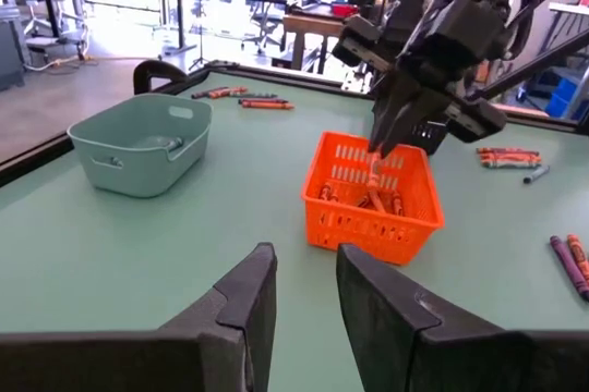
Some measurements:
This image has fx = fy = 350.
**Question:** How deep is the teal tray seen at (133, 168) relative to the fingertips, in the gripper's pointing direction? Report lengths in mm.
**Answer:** 231mm

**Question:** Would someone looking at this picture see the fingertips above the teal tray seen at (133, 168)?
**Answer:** no

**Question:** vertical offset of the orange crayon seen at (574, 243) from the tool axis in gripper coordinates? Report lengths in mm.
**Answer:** 112mm down

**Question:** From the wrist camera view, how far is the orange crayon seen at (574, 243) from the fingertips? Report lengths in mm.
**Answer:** 395mm

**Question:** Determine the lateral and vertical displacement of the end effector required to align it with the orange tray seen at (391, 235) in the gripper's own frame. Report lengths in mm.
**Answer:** 90mm to the right, 77mm down

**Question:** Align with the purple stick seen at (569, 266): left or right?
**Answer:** right

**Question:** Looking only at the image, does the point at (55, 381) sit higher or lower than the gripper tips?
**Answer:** lower

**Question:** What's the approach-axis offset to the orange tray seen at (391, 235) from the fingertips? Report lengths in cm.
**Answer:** 17.7cm

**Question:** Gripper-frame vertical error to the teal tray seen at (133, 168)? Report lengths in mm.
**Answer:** 32mm down

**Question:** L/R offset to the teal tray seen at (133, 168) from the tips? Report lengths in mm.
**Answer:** 145mm to the left

